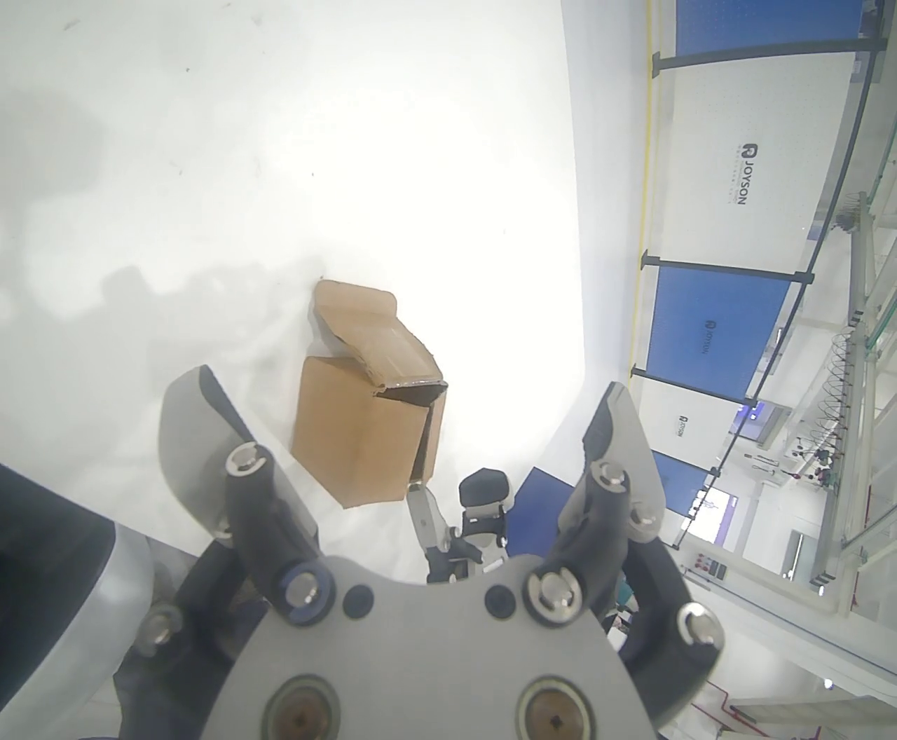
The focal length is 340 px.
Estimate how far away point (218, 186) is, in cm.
18.2
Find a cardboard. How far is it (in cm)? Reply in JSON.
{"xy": [368, 415], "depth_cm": 20.7}
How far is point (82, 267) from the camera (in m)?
0.15
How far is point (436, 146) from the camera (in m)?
0.28
